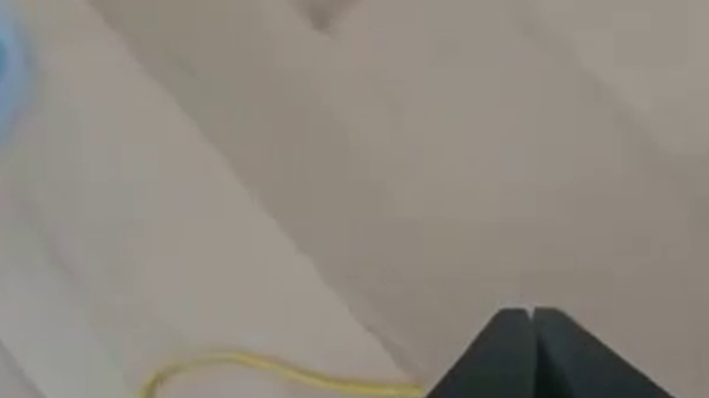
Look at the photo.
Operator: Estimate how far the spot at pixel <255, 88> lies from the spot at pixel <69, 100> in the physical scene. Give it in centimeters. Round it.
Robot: roughly 6 cm
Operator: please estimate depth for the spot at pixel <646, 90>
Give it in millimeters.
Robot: roughly 198 mm
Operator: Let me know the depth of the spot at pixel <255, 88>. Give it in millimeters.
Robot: roughly 233 mm
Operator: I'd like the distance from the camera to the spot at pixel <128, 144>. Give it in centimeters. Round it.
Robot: roughly 24 cm
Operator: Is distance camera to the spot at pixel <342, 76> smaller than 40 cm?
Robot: yes
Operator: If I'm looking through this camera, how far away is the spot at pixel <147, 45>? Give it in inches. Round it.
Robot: roughly 10 in
